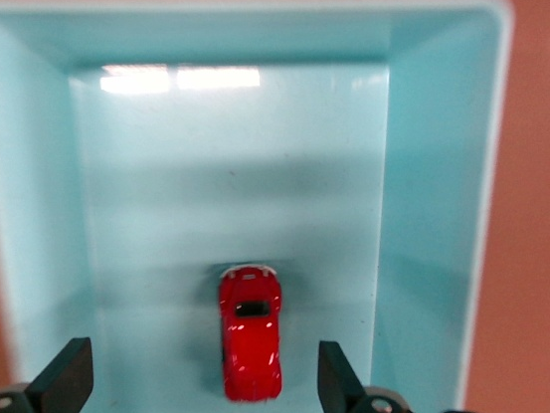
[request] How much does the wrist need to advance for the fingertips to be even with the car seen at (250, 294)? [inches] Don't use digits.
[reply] Four inches.
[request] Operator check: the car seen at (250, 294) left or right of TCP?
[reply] Right.
